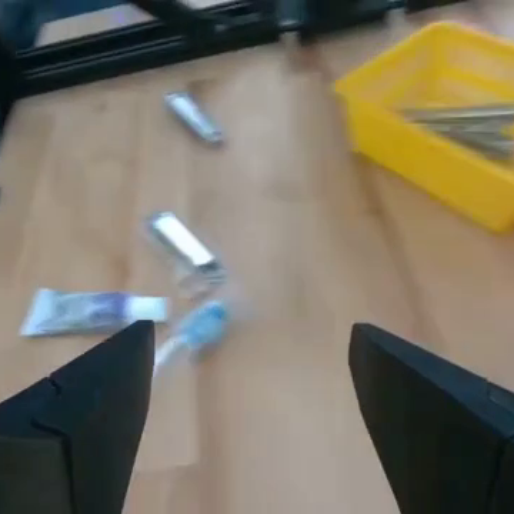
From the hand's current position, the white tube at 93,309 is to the left.
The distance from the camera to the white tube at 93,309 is 11.5 inches.
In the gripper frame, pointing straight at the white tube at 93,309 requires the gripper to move down.
